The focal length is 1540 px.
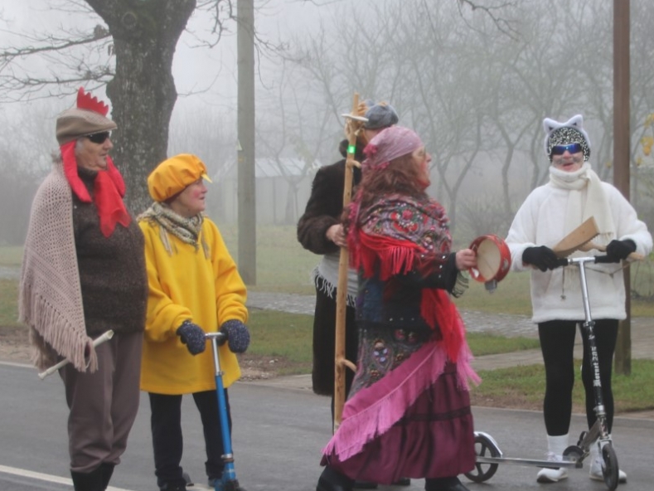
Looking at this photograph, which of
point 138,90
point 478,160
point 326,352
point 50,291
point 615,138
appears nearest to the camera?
point 50,291

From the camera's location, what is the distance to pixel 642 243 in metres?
8.03

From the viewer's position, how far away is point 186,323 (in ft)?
23.4

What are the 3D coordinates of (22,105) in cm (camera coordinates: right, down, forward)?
(-1352, -621, 6915)

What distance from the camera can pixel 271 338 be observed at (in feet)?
56.0

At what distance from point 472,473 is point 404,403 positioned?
1042mm

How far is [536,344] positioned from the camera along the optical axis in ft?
52.7

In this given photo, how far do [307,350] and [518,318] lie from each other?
4.67 m

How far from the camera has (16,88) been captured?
72.3ft

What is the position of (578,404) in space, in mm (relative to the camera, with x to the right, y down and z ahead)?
(1956, 1232, 11856)

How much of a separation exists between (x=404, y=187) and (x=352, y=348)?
4.12 ft

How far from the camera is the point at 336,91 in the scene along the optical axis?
54465 mm

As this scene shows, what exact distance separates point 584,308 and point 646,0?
34095mm

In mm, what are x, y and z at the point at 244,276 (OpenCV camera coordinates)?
(-1396, 526, 26021)

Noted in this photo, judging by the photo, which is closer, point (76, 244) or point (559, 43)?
point (76, 244)

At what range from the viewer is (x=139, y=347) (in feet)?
23.8

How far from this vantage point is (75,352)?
6856 mm

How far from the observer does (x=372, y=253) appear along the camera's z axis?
7459 mm

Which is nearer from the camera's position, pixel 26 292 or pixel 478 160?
pixel 26 292

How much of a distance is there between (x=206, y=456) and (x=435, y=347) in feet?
6.16

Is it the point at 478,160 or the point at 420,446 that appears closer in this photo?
the point at 420,446

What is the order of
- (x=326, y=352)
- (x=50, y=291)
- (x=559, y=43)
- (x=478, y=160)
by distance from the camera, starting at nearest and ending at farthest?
(x=50, y=291) < (x=326, y=352) < (x=559, y=43) < (x=478, y=160)

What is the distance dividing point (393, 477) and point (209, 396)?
1.00 metres
